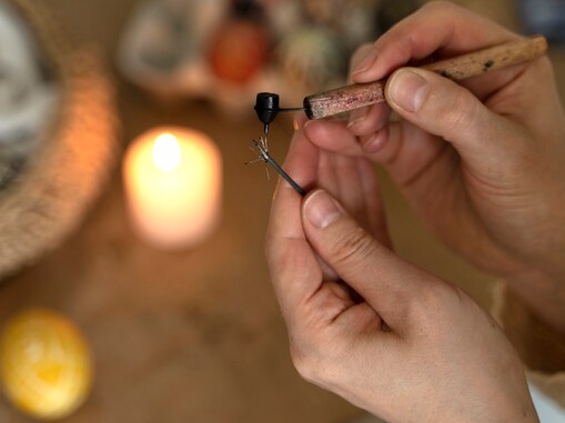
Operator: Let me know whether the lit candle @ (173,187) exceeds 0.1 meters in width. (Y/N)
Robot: N
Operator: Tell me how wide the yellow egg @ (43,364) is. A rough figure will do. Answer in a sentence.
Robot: The yellow egg @ (43,364) measures 0.04 meters across.
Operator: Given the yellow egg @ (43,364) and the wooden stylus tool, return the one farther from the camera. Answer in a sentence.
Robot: Between the yellow egg @ (43,364) and the wooden stylus tool, the more distant from the lens is the yellow egg.
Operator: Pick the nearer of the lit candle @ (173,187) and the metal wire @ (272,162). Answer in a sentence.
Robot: Out of the lit candle @ (173,187) and the metal wire @ (272,162), closest to the camera is the metal wire.
